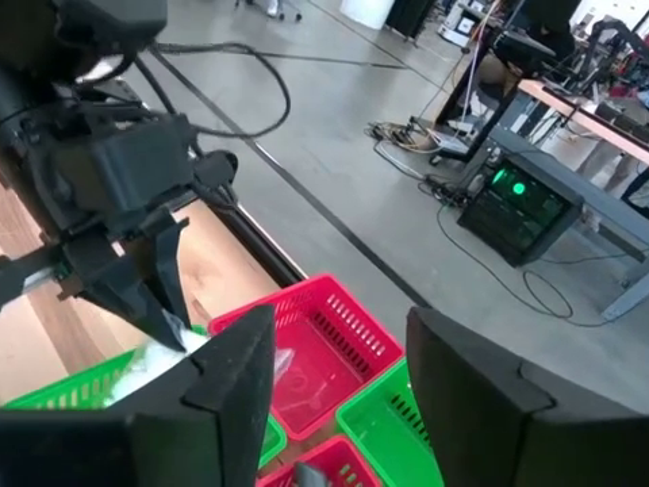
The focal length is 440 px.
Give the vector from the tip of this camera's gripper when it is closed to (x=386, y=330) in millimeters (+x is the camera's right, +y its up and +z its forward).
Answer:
(53, -63, 310)

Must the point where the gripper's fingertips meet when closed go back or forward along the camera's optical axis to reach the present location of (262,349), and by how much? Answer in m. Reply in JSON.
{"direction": "back", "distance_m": 0.024}

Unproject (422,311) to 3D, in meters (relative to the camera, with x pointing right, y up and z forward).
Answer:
(0.022, -0.015, 0.100)

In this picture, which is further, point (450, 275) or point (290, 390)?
point (450, 275)

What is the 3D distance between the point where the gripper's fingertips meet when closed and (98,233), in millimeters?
183

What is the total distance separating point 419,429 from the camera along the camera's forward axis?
407mm

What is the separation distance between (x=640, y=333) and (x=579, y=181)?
1005 millimetres

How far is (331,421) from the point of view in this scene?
1.072 feet

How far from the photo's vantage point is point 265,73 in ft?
12.128

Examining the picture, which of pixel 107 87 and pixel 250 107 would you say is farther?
pixel 250 107

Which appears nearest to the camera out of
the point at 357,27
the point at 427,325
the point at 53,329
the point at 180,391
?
the point at 180,391

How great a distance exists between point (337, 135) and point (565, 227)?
1.619m

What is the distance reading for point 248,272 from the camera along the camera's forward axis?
0.485 m

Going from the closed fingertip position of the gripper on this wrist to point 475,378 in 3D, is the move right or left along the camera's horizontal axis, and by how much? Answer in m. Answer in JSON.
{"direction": "right", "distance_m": 0.020}

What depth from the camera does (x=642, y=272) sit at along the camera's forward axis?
299.9 centimetres

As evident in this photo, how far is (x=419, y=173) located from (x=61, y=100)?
3.215 m

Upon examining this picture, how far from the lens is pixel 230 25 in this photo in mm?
4339

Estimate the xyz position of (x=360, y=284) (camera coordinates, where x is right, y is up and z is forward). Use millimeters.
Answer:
(161, -189, 2027)

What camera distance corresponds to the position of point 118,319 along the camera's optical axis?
37.5 cm

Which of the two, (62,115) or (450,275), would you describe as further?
(450,275)

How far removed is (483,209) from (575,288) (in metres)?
0.772

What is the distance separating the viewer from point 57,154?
21.3 cm

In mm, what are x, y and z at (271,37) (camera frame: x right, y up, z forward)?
(-556, 2131, 4520)

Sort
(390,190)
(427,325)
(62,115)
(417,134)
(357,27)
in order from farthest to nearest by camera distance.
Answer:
(357,27) → (417,134) → (390,190) → (62,115) → (427,325)

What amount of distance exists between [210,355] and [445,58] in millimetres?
6637

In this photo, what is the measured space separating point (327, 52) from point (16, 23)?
5.183 meters

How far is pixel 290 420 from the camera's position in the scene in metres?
0.370
